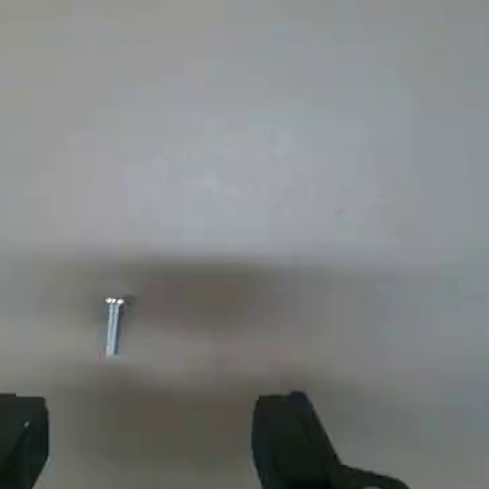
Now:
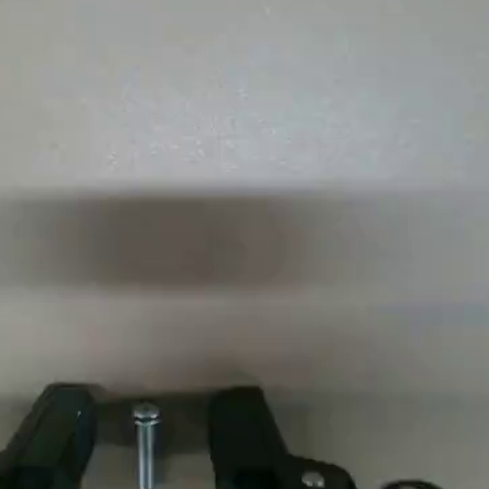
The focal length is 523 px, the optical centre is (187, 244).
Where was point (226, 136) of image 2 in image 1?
[186, 118]
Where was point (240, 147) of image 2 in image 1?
[195, 126]
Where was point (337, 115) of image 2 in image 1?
[259, 111]
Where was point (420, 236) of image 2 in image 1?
[308, 195]
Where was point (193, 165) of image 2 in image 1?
[163, 135]
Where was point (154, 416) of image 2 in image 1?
[120, 300]
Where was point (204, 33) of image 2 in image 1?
[178, 52]
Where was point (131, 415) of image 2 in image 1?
[104, 300]
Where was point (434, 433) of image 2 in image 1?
[309, 333]
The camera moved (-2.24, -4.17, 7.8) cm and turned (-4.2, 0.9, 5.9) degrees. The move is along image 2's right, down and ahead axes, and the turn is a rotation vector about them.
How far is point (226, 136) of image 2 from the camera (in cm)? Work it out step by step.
Same point in image 1: (186, 118)
Lens distortion: small
With the camera's turn undone = (186, 118) rotated by (4.2, -0.9, -5.9) degrees = (162, 78)
Shift in x = 162 - 226 = -64 px
Pixels from centre = 162 - 187 = -25 px
Depth = (focal length * move right - pixels from centre * move ahead) / shift = (523 * (-2.24) - (-25) * 7.8) / (-64) = (-1171.52 - (-195)) / (-64) = -976.52 / (-64) = 15.3 cm
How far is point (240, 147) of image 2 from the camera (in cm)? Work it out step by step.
Same point in image 1: (195, 126)
Lens distortion: small
With the camera's turn undone = (195, 126) rotated by (4.2, -0.9, -5.9) degrees = (172, 85)
Shift in x = 172 - 240 = -68 px
Pixels from centre = 172 - 187 = -15 px
Depth = (focal length * move right - pixels from centre * move ahead) / shift = (523 * (-2.24) - (-15) * 7.8) / (-68) = (-1171.52 - (-117)) / (-68) = -1054.52 / (-68) = 15.5 cm
